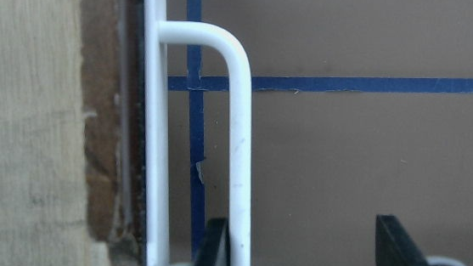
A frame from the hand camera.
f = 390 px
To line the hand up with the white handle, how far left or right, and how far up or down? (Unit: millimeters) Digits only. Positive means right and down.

[-49, -81]

